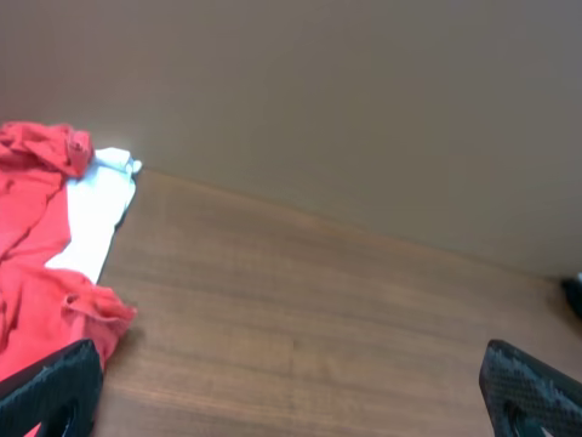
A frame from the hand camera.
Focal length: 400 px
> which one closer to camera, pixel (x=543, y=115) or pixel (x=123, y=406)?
pixel (x=123, y=406)
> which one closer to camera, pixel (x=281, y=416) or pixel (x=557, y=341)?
pixel (x=281, y=416)
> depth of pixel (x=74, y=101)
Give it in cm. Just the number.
55.3
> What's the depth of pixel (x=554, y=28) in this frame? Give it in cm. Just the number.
49.2
